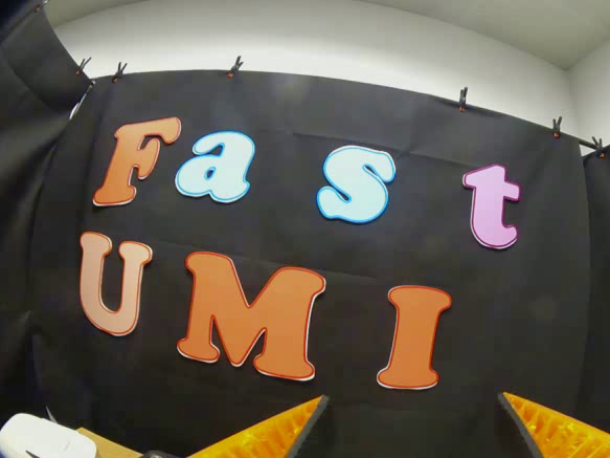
What's the distance to the spot at x=346, y=325 from the camera position? Report lengths in inches. Answer in a sentence.
The photo places the spot at x=346, y=325 at a depth of 30.5 inches.

What's the distance to the spot at x=333, y=273 from the camera position? Report lengths in inches. Answer in a sentence.
The photo places the spot at x=333, y=273 at a depth of 32.0 inches.

What's the distance to the spot at x=238, y=27 from the camera position? Report lengths in inches. Answer in a sentence.
The photo places the spot at x=238, y=27 at a depth of 68.8 inches.

What's the distance to the spot at x=272, y=84 from the camera position? Report lengths in inches. Answer in a sentence.
The photo places the spot at x=272, y=84 at a depth of 41.2 inches.

What's the distance to the spot at x=607, y=183 from the camera position? Report lengths in inches. Answer in a sentence.
The photo places the spot at x=607, y=183 at a depth of 32.7 inches.

What's the distance to the spot at x=175, y=168 from the camera position? Report lengths in inches. Answer in a sentence.
The photo places the spot at x=175, y=168 at a depth of 36.5 inches.

